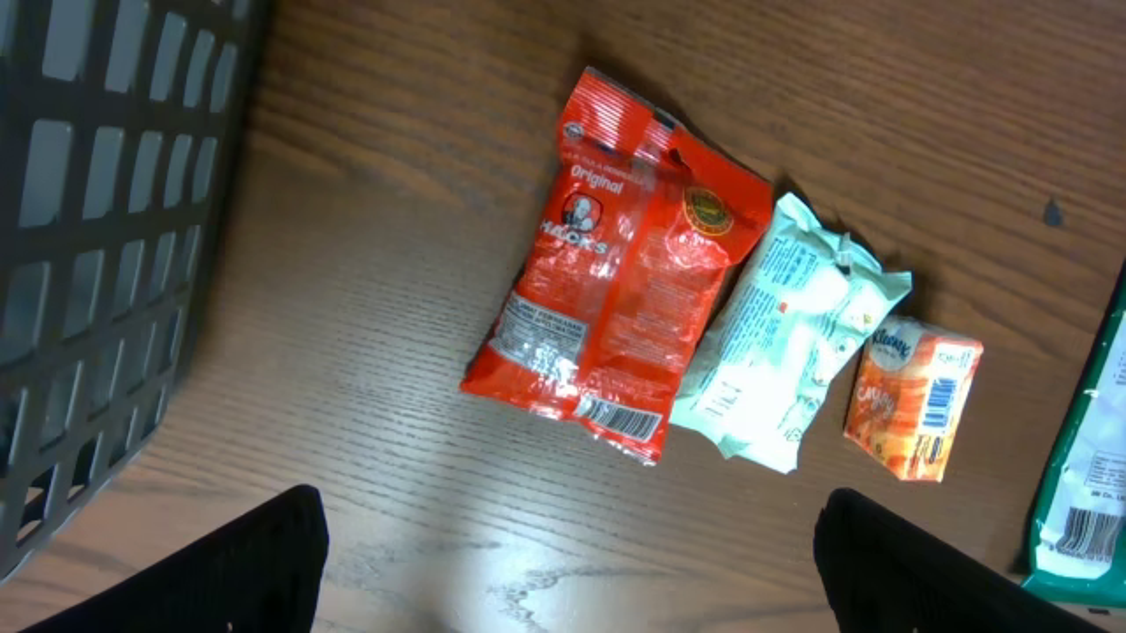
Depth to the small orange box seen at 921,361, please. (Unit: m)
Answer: 0.271 m
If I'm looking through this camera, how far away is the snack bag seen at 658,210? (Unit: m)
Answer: 0.258 m
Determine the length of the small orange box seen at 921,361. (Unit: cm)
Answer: 7.4 cm
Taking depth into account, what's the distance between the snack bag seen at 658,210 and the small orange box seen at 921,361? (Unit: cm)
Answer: 14.6 cm
